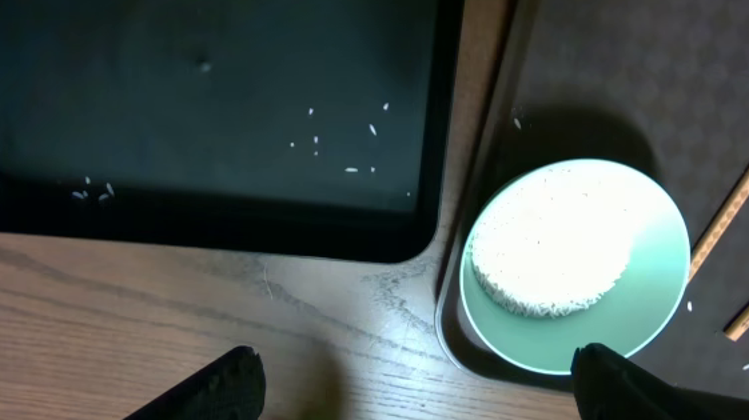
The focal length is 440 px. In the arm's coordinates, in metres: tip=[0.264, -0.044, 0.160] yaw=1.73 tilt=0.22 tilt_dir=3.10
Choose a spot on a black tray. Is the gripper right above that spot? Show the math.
Black tray: pixel (160, 75)
Spot straight below the gripper: (401, 204)
Gap right in the picture ≈ -0.132 m
Gap up in the picture ≈ 0.072 m
Picture right, in the arm's axes = (cos(yaw), sin(yaw)) = (cos(1.73), sin(1.73)) = (-0.159, 0.987)
Picture up, in the arm's axes = (-sin(yaw), cos(yaw)) = (-0.987, -0.159)
Move = gap right × picture right + gap up × picture up = -0.132 × (-0.159, 0.987) + 0.072 × (-0.987, -0.159) = (-0.050, -0.142) m
New position = tip + move = (0.264, -0.044) + (-0.050, -0.142) = (0.214, -0.186) m
Length of the move = √((-0.050)² + (-0.142)²) = 0.151 m
Lined up (within 0.02 m)? 0.151 ≥ 0.02, so no
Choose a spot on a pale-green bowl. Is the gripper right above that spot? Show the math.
Pale-green bowl: pixel (622, 322)
Spot straight below the gripper: (401, 204)
Gap right in the picture ≈ 0.130 m
Gap up in the picture ≈ -0.066 m
Picture right, in the arm's axes = (cos(yaw), sin(yaw)) = (cos(1.73), sin(1.73)) = (-0.159, 0.987)
Picture up, in the arm's axes = (-sin(yaw), cos(yaw)) = (-0.987, -0.159)
Move = gap right × picture right + gap up × picture up = 0.130 × (-0.159, 0.987) + (-0.066) × (-0.987, -0.159) = (0.044, 0.139) m
New position = tip + move = (0.264, -0.044) + (0.044, 0.139) = (0.308, 0.095) m
Length of the move = √(0.044² + 0.139²) = 0.146 m
Lined up (within 0.02 m)? 0.146 ≥ 0.02, so no
